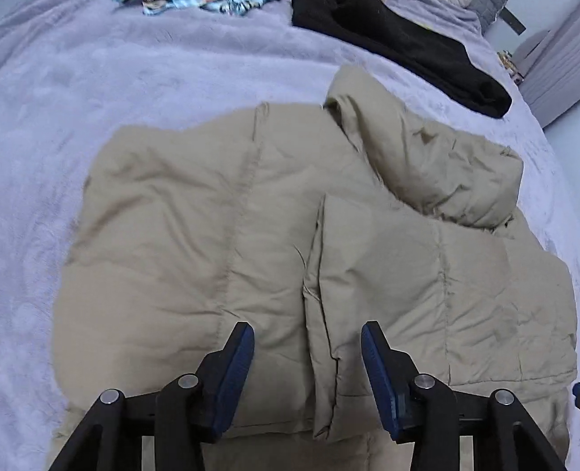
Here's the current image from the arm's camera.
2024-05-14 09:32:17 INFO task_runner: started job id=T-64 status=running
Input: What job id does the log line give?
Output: T-64
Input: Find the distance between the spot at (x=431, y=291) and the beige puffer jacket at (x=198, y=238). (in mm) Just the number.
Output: 147
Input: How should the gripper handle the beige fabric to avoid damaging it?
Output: Pinch it gently and avoid snagging it
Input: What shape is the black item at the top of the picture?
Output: A long strip with a rounded end
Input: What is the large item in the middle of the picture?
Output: A partly folded beige garment
